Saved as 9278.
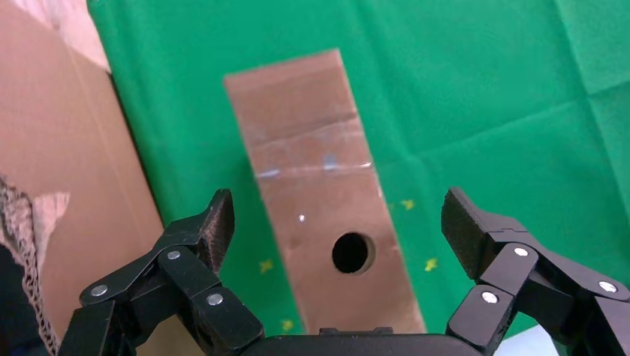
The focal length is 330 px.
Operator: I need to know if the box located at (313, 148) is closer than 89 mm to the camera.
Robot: No.
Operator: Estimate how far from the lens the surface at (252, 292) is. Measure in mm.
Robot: 374 mm.
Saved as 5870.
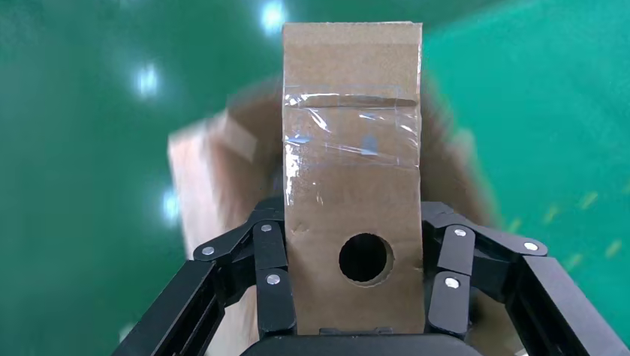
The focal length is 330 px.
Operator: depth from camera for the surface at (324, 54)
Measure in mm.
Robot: 127 mm.
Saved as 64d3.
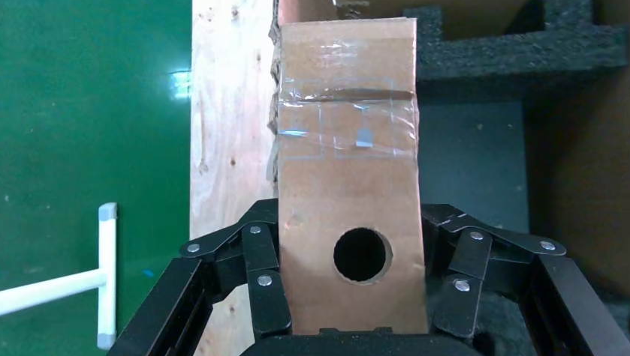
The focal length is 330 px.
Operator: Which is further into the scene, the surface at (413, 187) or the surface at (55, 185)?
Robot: The surface at (55, 185).
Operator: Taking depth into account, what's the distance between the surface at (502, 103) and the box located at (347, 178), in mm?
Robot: 293 mm.
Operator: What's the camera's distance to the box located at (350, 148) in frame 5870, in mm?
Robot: 124 mm.
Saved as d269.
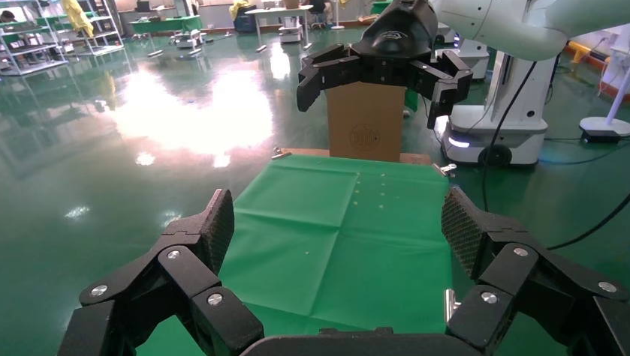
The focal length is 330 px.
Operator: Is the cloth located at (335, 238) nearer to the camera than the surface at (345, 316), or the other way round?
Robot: The surface at (345, 316).
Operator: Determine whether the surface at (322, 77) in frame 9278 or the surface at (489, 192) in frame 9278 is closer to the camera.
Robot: The surface at (322, 77) in frame 9278.
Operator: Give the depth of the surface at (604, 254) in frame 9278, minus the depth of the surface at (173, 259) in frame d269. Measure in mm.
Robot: 342 mm.
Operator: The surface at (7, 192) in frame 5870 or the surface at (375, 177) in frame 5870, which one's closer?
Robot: The surface at (375, 177) in frame 5870.
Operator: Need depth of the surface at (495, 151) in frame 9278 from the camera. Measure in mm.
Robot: 415 mm.
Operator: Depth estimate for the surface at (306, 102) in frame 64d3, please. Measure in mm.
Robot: 126 mm.
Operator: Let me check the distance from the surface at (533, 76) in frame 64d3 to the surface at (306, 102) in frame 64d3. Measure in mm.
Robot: 225 mm.
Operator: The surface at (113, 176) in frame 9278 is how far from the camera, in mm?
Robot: 275 mm.
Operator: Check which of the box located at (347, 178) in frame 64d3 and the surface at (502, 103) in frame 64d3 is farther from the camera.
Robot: The surface at (502, 103) in frame 64d3.
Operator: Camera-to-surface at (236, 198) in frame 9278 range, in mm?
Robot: 364 mm.
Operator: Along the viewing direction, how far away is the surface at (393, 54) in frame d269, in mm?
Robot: 283 mm.
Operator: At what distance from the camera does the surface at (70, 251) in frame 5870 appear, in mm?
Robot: 420 mm.
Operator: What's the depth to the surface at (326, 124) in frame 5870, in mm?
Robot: 125 mm.
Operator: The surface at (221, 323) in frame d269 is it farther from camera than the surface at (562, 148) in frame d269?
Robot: No.
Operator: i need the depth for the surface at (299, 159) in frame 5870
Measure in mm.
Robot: 124 mm.
